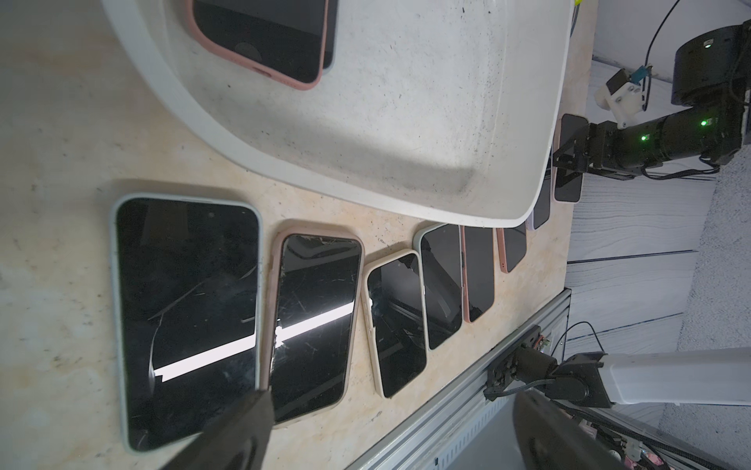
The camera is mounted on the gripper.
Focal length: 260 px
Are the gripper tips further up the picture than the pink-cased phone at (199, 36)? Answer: No
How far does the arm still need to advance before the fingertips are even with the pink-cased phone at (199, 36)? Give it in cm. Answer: About 11 centimeters
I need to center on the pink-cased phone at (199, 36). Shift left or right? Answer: Left
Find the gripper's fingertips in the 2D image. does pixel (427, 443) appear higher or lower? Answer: Lower
